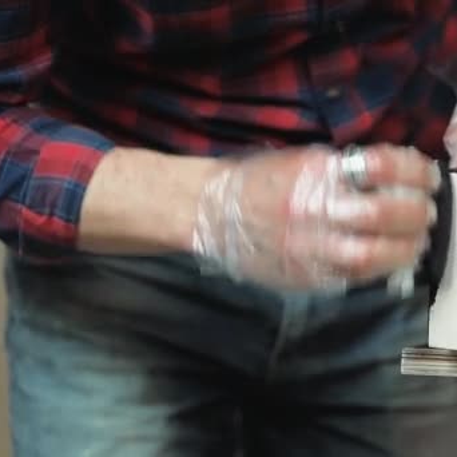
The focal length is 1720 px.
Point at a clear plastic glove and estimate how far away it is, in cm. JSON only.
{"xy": [316, 217], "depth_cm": 105.0}
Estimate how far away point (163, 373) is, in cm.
135.0
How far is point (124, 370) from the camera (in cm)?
133.8
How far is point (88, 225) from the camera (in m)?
1.152
